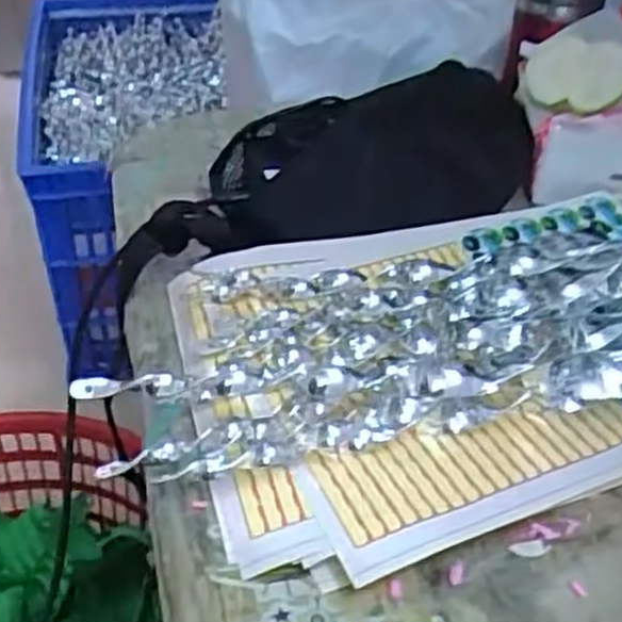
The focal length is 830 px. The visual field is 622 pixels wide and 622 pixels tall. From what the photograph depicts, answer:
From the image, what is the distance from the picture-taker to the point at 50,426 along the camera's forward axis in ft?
3.367

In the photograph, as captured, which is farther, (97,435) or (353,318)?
(97,435)

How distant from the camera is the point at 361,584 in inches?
14.92

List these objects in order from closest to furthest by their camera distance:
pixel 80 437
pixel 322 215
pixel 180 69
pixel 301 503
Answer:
1. pixel 301 503
2. pixel 322 215
3. pixel 80 437
4. pixel 180 69

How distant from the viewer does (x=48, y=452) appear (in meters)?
1.051

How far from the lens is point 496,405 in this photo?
0.444 metres

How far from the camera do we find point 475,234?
0.587 meters

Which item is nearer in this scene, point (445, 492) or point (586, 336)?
point (445, 492)

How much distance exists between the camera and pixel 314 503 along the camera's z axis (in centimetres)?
40.4

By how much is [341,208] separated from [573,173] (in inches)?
7.86

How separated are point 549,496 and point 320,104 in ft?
1.146

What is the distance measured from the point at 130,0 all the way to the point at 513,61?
1.344m

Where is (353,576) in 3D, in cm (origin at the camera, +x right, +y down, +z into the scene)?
(1.9, 11.9, 38.0)

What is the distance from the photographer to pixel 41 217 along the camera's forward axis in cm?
124.8

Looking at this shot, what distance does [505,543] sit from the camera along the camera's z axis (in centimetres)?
39.9

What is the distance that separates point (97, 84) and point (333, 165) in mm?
1121

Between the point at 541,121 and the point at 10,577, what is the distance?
713 mm

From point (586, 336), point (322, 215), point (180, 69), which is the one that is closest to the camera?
point (586, 336)

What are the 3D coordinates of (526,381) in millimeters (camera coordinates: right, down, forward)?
(110, 36, 424)

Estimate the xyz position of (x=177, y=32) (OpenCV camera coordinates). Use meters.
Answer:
(-0.294, -0.613, 1.789)

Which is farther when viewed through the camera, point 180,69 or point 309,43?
point 180,69

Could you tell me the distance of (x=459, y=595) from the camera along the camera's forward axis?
0.380 metres

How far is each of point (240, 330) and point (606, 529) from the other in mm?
220
